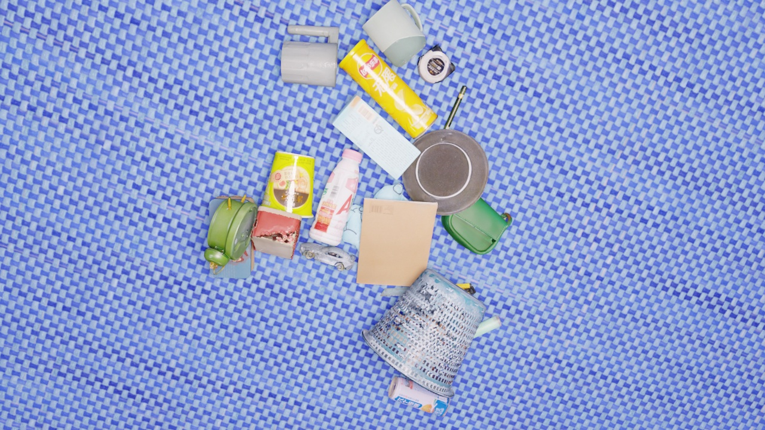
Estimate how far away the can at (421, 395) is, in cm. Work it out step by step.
Opposite edges: (389, 385), (448, 407)
Actual size across the view ≈ 14.3 cm
Size in pixels = √((448 − 389)² + (407 − 385)²) = 63 px
Focal length ≈ 550 px
Depth = focal length × actual size ÷ size in pixels = 550 × 14.3 ÷ 63 = 124.8 cm
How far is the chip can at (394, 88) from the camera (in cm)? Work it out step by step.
Opposite edges: (349, 50), (427, 129)
Actual size across the view ≈ 21.9 cm
Size in pixels = √((427 − 349)² + (129 − 50)²) = 111 px
Depth = focal length × actual size ÷ size in pixels = 550 × 21.9 ÷ 111 = 108.5 cm
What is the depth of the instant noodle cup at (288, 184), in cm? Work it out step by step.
Opposite edges: (303, 155), (287, 212)
Actual size across the view ≈ 11.9 cm
Size in pixels = √((303 − 287)² + (212 − 155)²) = 59 px
Depth = focal length × actual size ÷ size in pixels = 550 × 11.9 ÷ 59 = 110.9 cm
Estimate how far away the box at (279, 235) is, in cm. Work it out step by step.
Opposite edges: (253, 228), (297, 239)
Actual size across the view ≈ 9.0 cm
Size in pixels = √((297 − 253)² + (239 − 228)²) = 45 px
Depth = focal length × actual size ÷ size in pixels = 550 × 9.0 ÷ 45 = 110.0 cm
